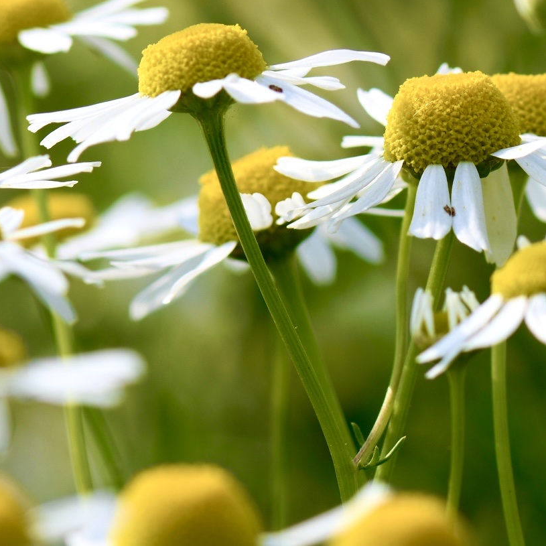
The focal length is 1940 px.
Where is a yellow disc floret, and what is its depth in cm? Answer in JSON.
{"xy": [448, 122], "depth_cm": 12.3}
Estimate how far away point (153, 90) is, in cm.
12.6
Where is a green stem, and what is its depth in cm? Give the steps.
Location: (281, 309)
Edge pixels: (198, 111), (356, 491)
Size in the image = √((356 − 198)² + (491 − 111)²) = 412 px
Actual size ≈ 2.3 cm
Distance from the camera = focal length × actual size / size in the image = 1940 × 2.3 / 412 = 10.8 cm
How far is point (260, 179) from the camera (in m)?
0.14
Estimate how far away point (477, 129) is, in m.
0.12
